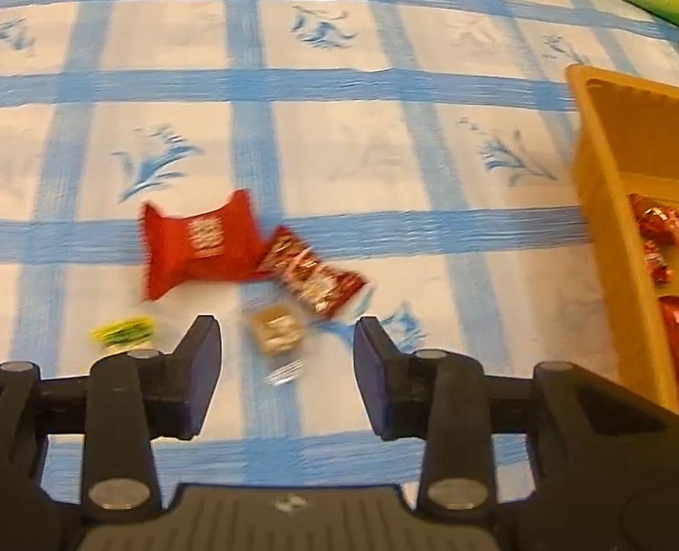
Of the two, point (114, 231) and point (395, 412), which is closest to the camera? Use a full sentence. Of point (114, 231) and point (395, 412), the lower depth value goes to point (395, 412).
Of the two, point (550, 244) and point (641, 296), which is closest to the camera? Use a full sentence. Of point (550, 244) and point (641, 296), the lower depth value goes to point (641, 296).
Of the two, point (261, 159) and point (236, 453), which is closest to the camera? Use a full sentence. Of point (261, 159) and point (236, 453), the lower depth value goes to point (236, 453).
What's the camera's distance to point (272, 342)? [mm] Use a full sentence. From the lens, point (272, 342) is about 267 mm away.
